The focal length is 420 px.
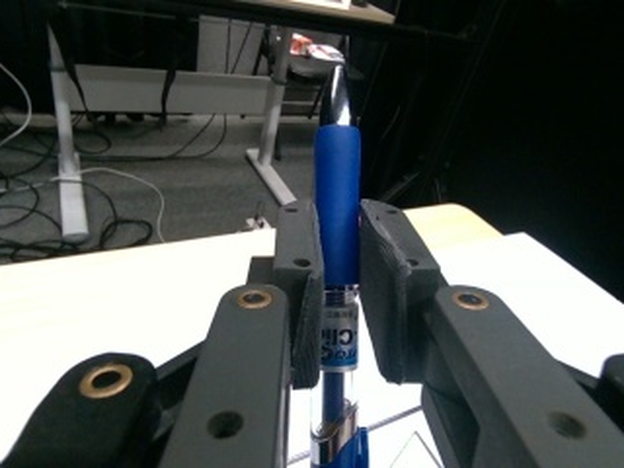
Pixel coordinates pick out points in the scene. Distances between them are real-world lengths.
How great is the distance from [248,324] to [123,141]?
76.16 inches

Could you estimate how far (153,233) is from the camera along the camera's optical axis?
4.487ft

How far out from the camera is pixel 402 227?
9.7 centimetres

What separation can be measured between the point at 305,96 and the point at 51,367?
7.514 ft

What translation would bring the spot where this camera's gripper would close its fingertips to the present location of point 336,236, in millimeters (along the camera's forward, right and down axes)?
(-10, -3, -7)

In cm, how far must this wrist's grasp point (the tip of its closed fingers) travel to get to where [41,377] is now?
22.6

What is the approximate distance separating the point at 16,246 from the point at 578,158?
1461mm

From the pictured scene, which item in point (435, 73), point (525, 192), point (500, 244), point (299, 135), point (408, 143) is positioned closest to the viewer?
point (500, 244)

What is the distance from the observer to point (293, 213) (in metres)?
0.105

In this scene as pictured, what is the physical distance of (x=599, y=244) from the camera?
852 millimetres

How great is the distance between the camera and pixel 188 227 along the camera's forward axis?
4.674 ft

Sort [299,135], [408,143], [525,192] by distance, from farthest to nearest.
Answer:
[299,135], [408,143], [525,192]

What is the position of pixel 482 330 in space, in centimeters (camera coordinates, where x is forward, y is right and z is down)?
(6.6, 2.7, 1.5)

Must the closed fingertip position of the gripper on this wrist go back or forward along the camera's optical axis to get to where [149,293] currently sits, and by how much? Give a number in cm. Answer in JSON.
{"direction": "forward", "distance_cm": 22.6}

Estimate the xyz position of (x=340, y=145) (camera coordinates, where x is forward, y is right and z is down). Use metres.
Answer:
(0.106, 0.007, -0.022)

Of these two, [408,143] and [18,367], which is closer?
[18,367]

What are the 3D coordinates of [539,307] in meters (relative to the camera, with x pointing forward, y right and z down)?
(0.411, 0.220, 0.071)

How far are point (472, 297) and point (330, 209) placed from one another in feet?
0.138

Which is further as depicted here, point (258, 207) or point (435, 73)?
point (258, 207)

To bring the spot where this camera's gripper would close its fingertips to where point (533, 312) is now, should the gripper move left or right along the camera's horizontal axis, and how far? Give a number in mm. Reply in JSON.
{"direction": "right", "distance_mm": 201}

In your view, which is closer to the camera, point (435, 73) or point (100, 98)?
point (435, 73)

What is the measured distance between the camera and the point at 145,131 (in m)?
1.900

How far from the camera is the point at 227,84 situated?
1561 millimetres

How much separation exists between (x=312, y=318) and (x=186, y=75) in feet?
5.130

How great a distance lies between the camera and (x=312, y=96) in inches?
94.21

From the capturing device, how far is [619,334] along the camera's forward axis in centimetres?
40.5

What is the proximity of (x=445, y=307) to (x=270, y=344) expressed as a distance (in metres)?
0.031
